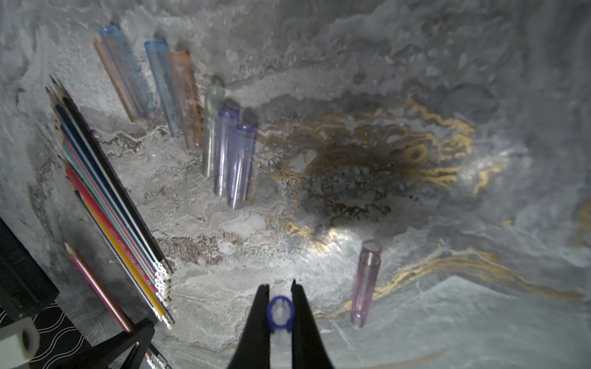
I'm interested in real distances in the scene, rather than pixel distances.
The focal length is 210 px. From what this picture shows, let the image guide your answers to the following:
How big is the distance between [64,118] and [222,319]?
0.217m

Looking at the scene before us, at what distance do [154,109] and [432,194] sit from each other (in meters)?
0.161

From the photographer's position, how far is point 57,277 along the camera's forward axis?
0.429 m

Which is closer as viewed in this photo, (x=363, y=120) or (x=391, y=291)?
(x=363, y=120)

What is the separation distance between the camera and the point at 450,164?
0.258ft

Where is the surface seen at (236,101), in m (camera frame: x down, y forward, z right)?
(-0.038, 0.107, -0.026)

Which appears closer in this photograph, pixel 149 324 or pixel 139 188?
pixel 139 188

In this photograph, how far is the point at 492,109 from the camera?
0.069 m

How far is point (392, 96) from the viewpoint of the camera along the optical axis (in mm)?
79

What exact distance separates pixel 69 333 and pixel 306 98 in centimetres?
89.4

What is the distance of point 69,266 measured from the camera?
35.8 cm

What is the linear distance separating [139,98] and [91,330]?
625 millimetres

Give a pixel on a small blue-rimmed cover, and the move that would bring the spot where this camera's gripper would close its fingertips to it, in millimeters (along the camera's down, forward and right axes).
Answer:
(281, 315), offset (-6, -22, -2)

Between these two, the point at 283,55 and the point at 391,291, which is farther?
the point at 391,291

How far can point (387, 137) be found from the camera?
84 mm

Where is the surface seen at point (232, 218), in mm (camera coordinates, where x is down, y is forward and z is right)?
(24, 141, -37)

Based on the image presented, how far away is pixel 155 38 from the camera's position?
11.4 centimetres

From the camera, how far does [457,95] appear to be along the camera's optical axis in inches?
2.79
